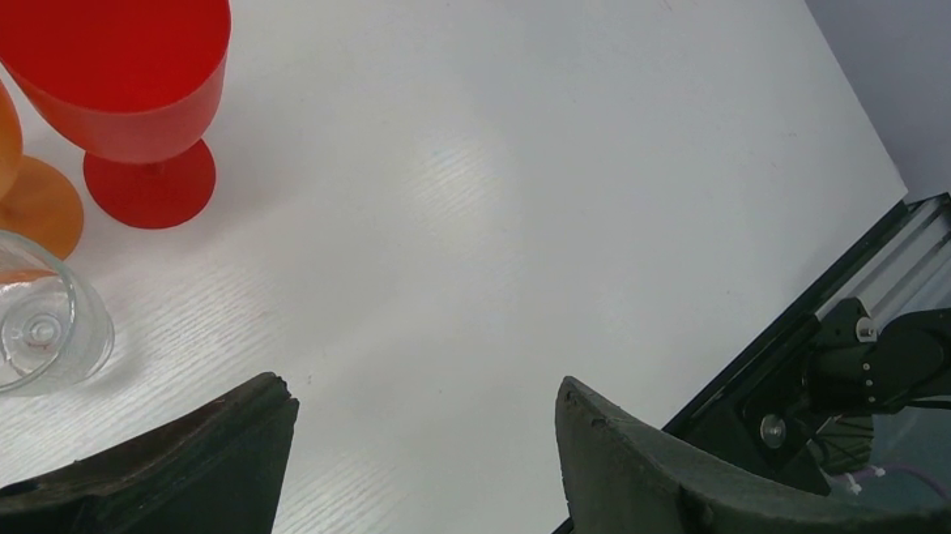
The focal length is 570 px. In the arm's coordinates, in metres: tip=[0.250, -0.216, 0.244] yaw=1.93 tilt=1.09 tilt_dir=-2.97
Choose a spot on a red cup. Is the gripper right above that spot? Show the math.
Red cup: at (114, 62)
Going straight down, the gripper lands at: (310, 400)
Offset right in the picture ≈ -0.097 m
Offset up in the picture ≈ 0.118 m
Picture right, in the arm's axes = (cos(yaw), sin(yaw)) = (cos(1.93), sin(1.93)) = (-0.352, 0.936)
Picture up, in the arm's axes = (-sin(yaw), cos(yaw)) = (-0.936, -0.352)
Move = offset right * picture right + offset up * picture up = -0.097 * (-0.352, 0.936) + 0.118 * (-0.936, -0.352) = (-0.076, -0.132) m
New position = tip + move = (0.250, -0.216) + (-0.076, -0.132) = (0.174, -0.348) m
Length of the move = sqrt((-0.076)^2 + (-0.132)^2) = 0.152 m
Lined up (within 0.02 m)? 0.152 >= 0.02, so no
